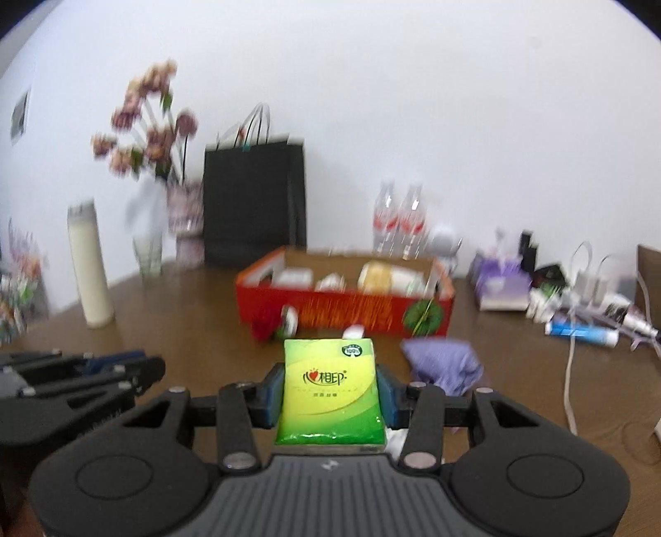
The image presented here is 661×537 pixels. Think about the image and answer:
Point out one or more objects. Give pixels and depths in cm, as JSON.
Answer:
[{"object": "tissue packet", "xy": [331, 393], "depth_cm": 12.5}, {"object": "purple drawstring pouch", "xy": [444, 364], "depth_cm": 30.7}, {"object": "blue tube", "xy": [581, 331], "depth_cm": 40.6}, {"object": "counter", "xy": [186, 314], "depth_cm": 51.6}]

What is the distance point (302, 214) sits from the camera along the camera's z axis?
2.495ft

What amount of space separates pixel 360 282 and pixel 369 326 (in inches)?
4.80

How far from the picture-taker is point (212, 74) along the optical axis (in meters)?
0.691

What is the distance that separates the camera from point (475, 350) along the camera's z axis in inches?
15.88

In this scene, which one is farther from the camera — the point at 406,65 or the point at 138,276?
the point at 138,276

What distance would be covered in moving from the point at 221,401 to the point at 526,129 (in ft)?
2.768

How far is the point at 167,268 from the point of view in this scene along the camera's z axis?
80.5cm

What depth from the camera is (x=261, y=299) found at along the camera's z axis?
0.459 m

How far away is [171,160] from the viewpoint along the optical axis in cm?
65.9

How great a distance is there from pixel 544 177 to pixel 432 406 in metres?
0.803

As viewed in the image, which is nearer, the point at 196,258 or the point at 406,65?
the point at 406,65

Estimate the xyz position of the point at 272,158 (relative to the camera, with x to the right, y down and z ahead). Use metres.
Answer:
(-0.135, -0.321, 0.645)

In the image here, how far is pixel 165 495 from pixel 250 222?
72.2 cm

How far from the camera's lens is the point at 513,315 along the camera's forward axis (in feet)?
1.678

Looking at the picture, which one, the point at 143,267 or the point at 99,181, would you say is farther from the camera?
the point at 99,181

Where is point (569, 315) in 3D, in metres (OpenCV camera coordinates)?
(0.485, 0.037, 0.486)

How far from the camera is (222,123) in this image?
0.745m
